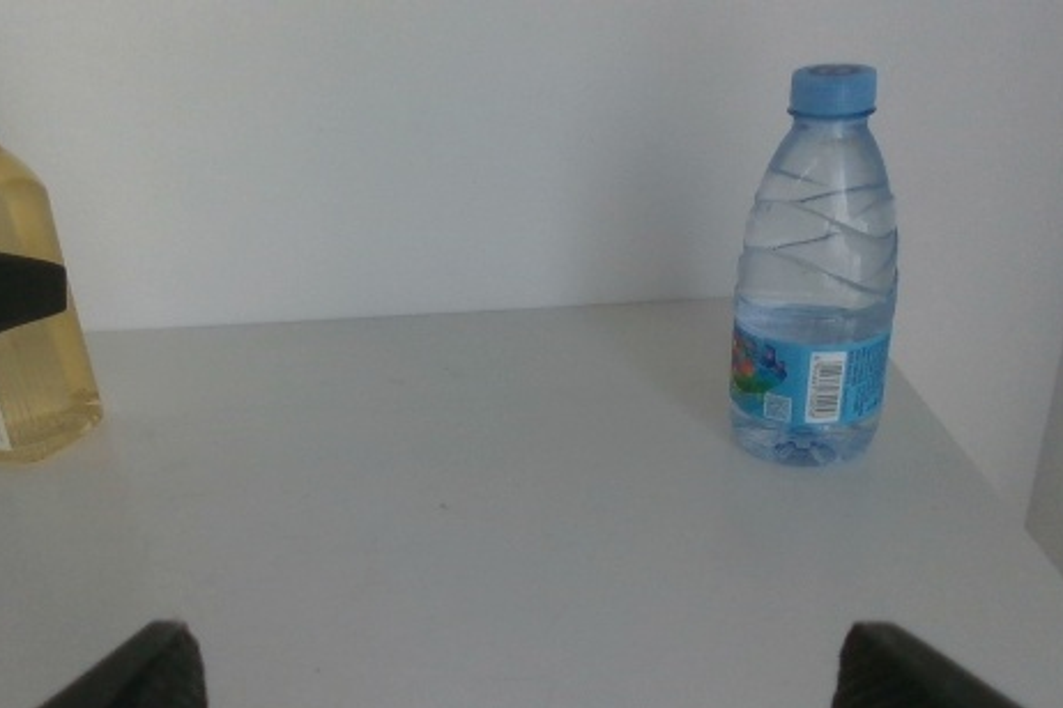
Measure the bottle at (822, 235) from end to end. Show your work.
Real size ≈ 16.5 cm
Endpoints: (794, 465), (844, 66)
Apparent size = √((844 − 794)² + (465 − 66)²) = 402 px
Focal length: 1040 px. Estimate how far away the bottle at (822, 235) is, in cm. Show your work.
Distance = focal length × real size / apparent size = 1040 × 16.5 / 402 = 42.7 cm
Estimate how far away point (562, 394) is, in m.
0.548
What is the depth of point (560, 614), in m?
0.389
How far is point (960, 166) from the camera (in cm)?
59.1
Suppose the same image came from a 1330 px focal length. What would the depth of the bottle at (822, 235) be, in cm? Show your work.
Distance = focal length × real size / apparent size = 1330 × 16.5 / 402 = 54.6 cm
